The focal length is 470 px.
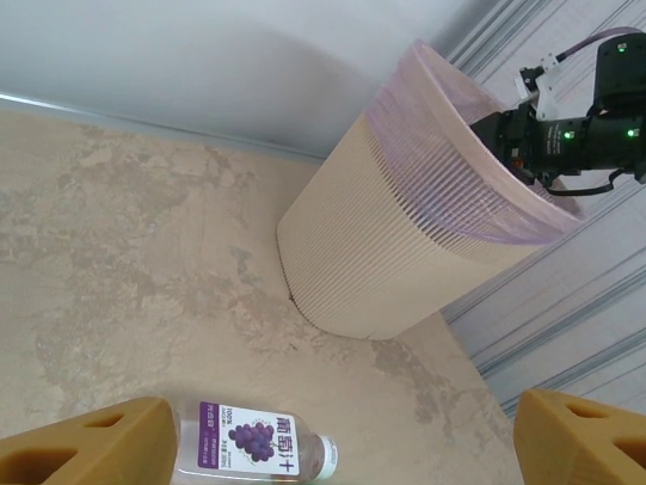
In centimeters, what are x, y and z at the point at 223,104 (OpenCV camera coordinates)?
(-16.3, -22.7, 77.1)

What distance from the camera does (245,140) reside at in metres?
0.812

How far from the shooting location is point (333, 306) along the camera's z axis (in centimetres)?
55.6

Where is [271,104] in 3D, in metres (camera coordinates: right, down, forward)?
(-0.090, -0.242, 0.820)

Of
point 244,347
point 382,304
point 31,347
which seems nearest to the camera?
point 31,347

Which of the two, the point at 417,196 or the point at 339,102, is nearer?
the point at 417,196

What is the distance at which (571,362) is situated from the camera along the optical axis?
0.738 metres

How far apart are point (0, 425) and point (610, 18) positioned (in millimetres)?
899

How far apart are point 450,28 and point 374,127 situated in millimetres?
496

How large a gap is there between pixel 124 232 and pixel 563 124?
0.464 metres

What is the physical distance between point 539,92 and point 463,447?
1.511 ft

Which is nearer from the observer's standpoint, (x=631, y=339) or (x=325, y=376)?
(x=325, y=376)

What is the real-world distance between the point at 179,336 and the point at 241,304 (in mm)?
93

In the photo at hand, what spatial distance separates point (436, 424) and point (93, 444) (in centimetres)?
61.0

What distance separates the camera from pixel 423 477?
539 mm

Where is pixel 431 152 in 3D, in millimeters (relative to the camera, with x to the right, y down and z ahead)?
(102, -84, 432)

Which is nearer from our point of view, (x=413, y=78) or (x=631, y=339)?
(x=413, y=78)

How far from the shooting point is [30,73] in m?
0.585

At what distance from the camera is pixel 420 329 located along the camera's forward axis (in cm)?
73.9

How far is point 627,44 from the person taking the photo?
17.29 inches

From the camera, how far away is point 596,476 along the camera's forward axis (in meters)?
0.064

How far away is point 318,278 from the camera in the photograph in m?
0.558

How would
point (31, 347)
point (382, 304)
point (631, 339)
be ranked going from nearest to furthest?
point (31, 347) → point (382, 304) → point (631, 339)
